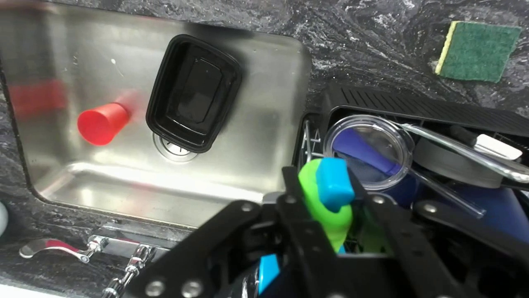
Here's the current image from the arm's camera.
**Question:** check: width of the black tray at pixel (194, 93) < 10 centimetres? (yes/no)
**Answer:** no

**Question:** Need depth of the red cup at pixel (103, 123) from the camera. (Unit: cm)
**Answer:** 62.4 centimetres

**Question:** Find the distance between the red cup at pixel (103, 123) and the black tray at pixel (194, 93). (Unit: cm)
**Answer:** 19.4 centimetres

